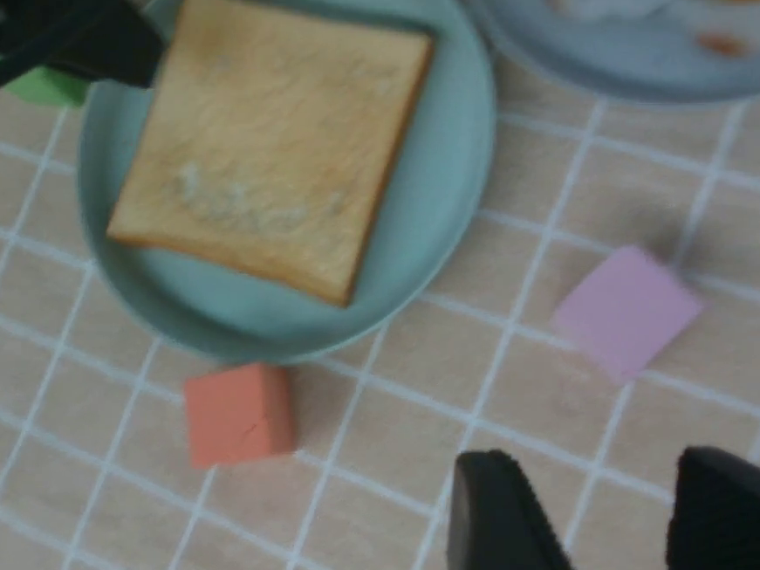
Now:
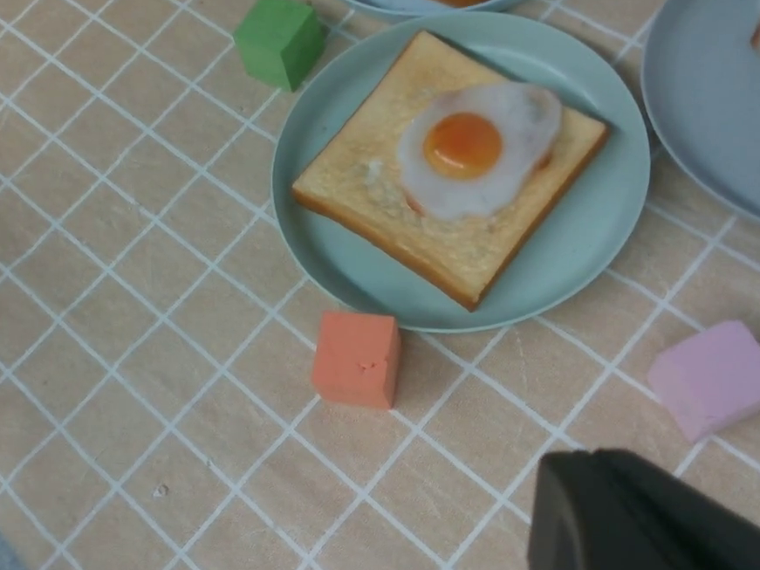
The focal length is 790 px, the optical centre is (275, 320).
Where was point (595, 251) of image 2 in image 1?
[458, 197]
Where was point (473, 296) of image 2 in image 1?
[341, 295]
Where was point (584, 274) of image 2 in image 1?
[452, 231]
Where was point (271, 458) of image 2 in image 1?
[188, 550]
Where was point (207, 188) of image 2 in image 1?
[24, 258]
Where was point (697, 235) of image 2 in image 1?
[566, 135]
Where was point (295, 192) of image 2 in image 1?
[112, 237]
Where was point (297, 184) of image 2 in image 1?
[111, 227]
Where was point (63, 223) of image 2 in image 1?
out of view
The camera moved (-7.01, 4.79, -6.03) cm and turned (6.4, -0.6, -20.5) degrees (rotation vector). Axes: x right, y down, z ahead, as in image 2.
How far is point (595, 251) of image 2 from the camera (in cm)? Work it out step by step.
Match in image 1: (458, 197)
Lens distortion: small
Corrected for the turn = (458, 197) rotated by (-6.4, 0.6, 20.5) degrees = (481, 357)
Shift in x = 481 - 595 = -114 px
Pixels from centre = 481 - 275 = 206 px
Depth = (focal length · move right - pixels from centre · move ahead) / shift = (790 · (-7.01) - 206 · (-6.03)) / (-114) = (-5537.9 - (-1242.18)) / (-114) = -4295.72 / (-114) = 37.7 cm
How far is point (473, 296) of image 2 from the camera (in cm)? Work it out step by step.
Match in image 1: (341, 295)
Lens distortion: small
Corrected for the turn = (341, 295) rotated by (-6.4, 0.6, 20.5) degrees = (338, 408)
Shift in x = 338 - 473 = -135 px
Pixels from centre = 338 - 275 = 63 px
Depth = (focal length · move right - pixels from centre · move ahead) / shift = (790 · (-7.01) - 63 · (-6.03)) / (-135) = (-5537.9 - (-379.89)) / (-135) = -5158.01 / (-135) = 38.2 cm
